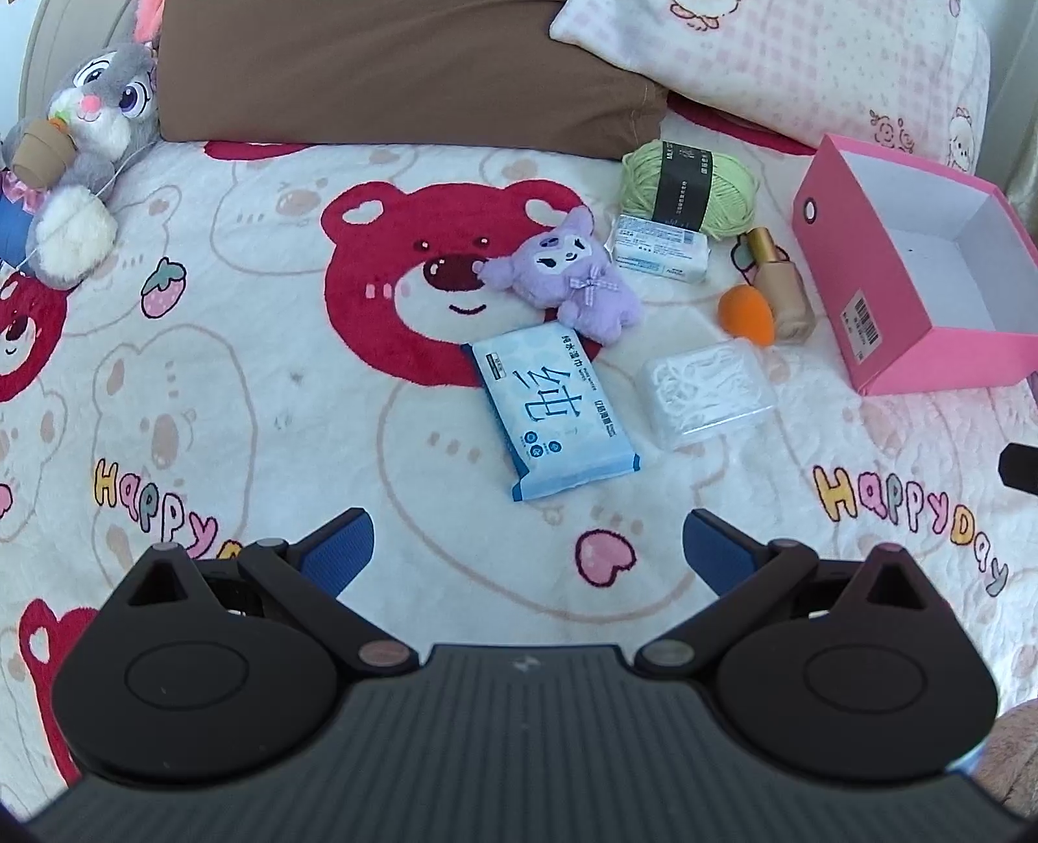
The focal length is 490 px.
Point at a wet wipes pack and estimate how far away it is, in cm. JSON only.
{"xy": [564, 434], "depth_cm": 30.0}
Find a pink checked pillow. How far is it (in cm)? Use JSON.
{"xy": [870, 80], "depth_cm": 37.0}
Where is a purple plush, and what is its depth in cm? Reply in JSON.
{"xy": [560, 268], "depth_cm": 33.9}
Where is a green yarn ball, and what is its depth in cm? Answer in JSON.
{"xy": [733, 185], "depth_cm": 33.9}
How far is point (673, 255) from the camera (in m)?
0.367
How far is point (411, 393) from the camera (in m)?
0.333
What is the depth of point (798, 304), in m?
0.341
